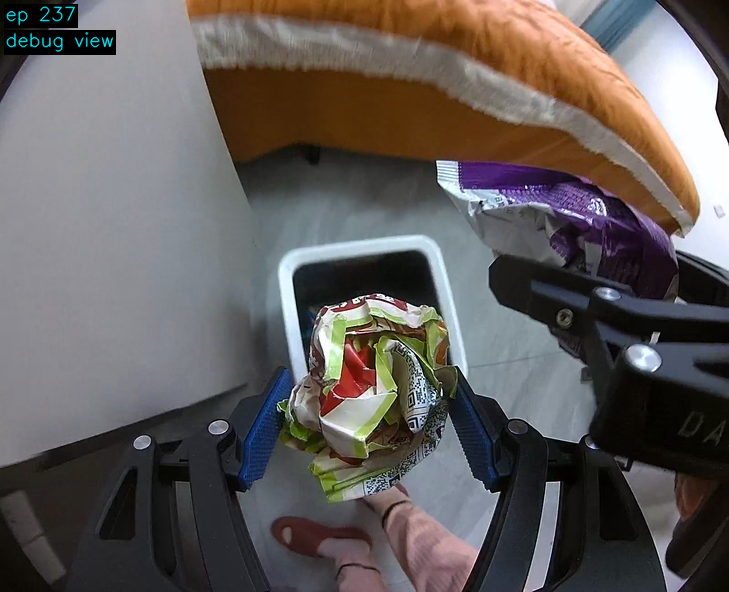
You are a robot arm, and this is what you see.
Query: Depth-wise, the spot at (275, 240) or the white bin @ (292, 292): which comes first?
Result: The nearer one is the white bin @ (292, 292).
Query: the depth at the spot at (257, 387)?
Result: 22.3 inches from the camera.
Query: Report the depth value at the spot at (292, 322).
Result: That's 12.3 inches.
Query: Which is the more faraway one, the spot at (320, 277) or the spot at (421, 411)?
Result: I think the spot at (320, 277).
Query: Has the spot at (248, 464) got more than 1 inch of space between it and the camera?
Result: yes
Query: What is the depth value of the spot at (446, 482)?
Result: Around 23.1 inches.
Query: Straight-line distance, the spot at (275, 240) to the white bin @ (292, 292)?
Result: About 14.3 inches apart.
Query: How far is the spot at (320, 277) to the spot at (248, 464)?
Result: That's roughly 13.9 inches.
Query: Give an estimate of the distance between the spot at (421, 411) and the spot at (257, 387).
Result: I'd say 22.2 inches.
